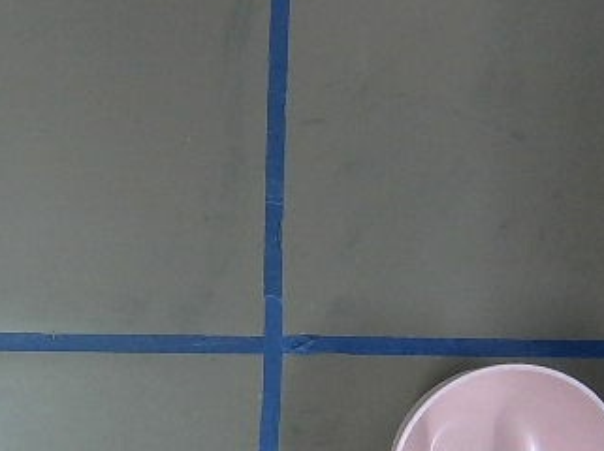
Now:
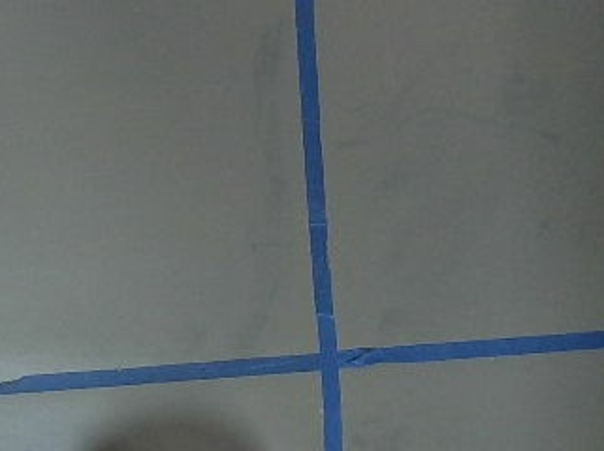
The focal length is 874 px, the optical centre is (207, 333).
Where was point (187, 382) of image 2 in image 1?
[123, 354]
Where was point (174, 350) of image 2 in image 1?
[112, 319]
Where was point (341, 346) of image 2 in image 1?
[287, 331]
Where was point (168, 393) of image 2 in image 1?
[102, 364]
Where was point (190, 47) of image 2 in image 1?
[159, 3]
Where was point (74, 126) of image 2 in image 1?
[28, 73]
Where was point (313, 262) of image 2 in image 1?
[265, 240]
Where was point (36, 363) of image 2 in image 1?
out of view
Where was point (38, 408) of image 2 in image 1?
out of view
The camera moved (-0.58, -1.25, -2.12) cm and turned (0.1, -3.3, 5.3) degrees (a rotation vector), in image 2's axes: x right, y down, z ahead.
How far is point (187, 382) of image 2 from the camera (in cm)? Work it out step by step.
Match in image 1: (123, 354)
Lens distortion: small
Corrected for the turn = (123, 354) rotated by (-0.1, 3.3, -5.3) degrees = (176, 361)
Shift in y = 361 - 382 = -21 px
Pixels from centre = 361 - 333 = 28 px
Depth = (focal length × move down - pixels from centre × move ahead) / shift = (874 × (-1.25) - 28 × (-2.12)) / (-21) = (-1092.5 - (-59.36)) / (-21) = -1033.14 / (-21) = 49.2 cm
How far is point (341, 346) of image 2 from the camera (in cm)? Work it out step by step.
Match in image 1: (287, 331)
Lens distortion: small
Corrected for the turn = (287, 331) rotated by (-0.1, 3.3, -5.3) degrees = (338, 323)
Shift in y = 323 - 346 = -23 px
Pixels from centre = 323 - 333 = -10 px
Depth = (focal length × move down - pixels from centre × move ahead) / shift = (874 × (-1.25) - (-10) × (-2.12)) / (-23) = (-1092.5 - 21.2) / (-23) = -1113.7 / (-23) = 48.4 cm
